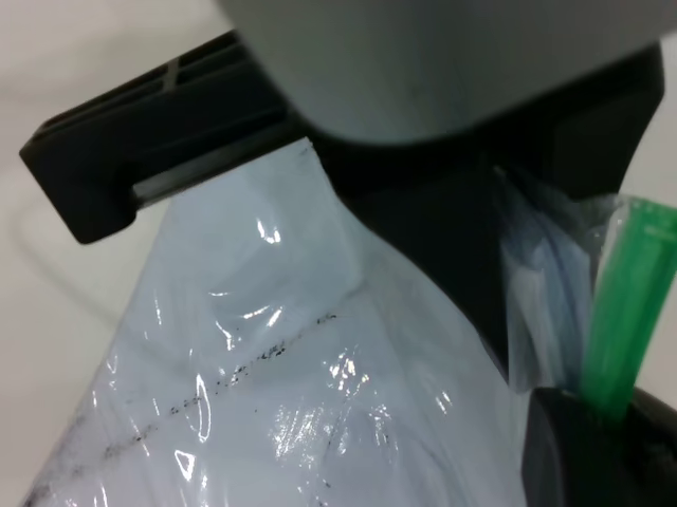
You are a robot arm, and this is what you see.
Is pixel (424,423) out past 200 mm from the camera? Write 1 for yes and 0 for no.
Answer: 1
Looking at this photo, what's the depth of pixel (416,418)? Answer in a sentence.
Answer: It's 277 mm away.
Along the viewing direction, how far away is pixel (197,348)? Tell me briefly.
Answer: Roughly 291 mm from the viewpoint.
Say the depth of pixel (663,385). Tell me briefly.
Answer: Somewhere near 286 mm.
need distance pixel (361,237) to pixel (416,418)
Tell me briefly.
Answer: Approximately 88 mm.
